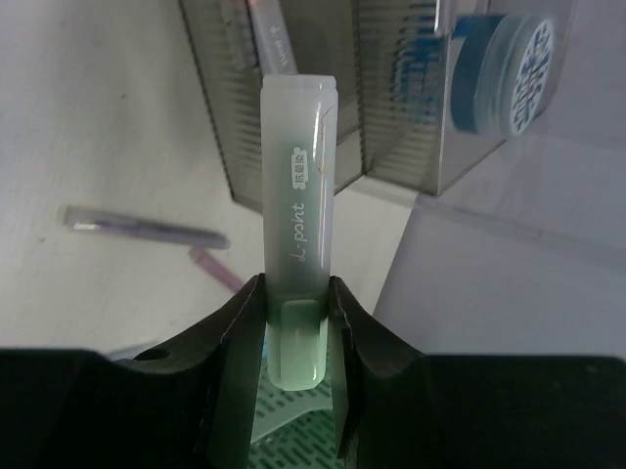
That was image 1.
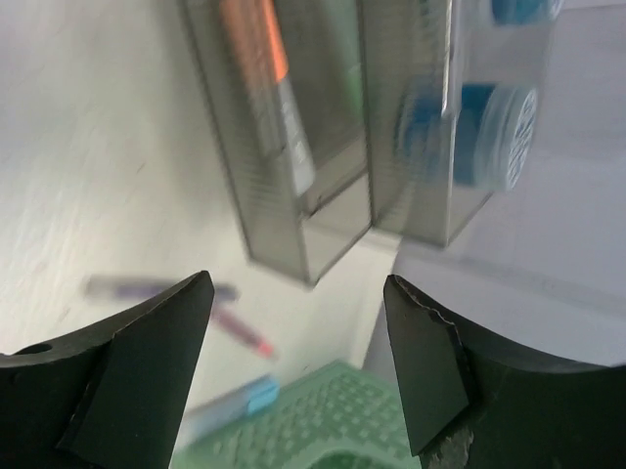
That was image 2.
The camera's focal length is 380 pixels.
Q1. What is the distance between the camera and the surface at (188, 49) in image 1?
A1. It's about 24 cm away.

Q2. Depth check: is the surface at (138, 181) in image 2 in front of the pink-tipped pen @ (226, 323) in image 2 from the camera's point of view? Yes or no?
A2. Yes.

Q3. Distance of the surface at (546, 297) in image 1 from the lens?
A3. 46 cm or so.

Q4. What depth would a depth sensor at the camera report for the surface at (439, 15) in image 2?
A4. Maybe 19 cm.

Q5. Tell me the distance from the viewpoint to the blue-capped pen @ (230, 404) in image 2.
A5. 35 cm.

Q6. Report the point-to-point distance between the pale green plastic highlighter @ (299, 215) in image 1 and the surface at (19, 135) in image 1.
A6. It's about 16 cm.

